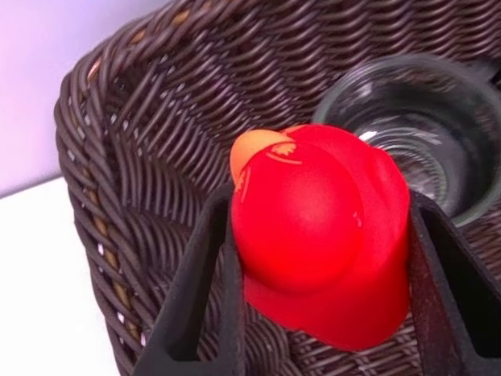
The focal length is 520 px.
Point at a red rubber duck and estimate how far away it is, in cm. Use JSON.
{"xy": [323, 197], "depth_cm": 9.6}
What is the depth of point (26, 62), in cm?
20.4
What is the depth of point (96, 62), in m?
0.179
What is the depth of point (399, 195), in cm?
10.9
